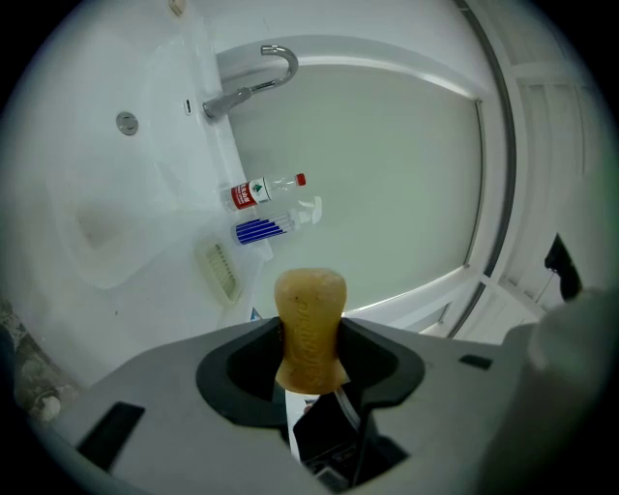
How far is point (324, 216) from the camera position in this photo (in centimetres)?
72.2

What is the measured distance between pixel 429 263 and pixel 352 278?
803 millimetres

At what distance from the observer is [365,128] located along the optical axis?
54.5 cm

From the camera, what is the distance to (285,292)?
85 mm

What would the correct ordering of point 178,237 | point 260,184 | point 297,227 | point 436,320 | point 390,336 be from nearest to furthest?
point 390,336 < point 178,237 < point 260,184 < point 297,227 < point 436,320

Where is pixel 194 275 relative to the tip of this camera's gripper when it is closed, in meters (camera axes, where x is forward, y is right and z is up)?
(0.089, -0.194, 0.008)

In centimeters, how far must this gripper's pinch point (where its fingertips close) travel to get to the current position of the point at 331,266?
78.9

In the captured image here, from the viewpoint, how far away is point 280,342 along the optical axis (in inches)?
3.27

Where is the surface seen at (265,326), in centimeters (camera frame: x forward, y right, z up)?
(7.6, -2.6, -4.6)

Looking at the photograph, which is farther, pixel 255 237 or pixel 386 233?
pixel 386 233

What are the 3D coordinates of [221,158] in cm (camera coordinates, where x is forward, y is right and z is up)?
(33.4, -24.8, 25.0)

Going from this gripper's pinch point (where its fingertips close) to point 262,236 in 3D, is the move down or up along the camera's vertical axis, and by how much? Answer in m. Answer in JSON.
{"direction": "up", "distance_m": 0.082}

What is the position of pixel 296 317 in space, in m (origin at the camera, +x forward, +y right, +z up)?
(0.082, -0.008, -0.042)

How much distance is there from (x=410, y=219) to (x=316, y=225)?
0.627 m

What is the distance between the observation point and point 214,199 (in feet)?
1.008

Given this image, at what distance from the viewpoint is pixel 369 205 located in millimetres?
737

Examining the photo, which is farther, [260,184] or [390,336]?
[260,184]

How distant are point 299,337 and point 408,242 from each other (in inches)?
43.13

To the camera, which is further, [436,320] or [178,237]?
[436,320]

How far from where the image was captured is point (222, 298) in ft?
0.808

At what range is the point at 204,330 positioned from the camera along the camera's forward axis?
178 millimetres

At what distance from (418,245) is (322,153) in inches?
36.91

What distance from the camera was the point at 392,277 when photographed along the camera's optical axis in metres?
1.063

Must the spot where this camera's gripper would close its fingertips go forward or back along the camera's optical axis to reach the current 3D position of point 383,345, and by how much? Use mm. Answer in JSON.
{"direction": "back", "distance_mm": 56}

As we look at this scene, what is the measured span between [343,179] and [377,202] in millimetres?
239

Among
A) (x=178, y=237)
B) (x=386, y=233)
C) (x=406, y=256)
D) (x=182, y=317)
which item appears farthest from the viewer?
(x=406, y=256)

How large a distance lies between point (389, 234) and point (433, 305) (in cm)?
99.2
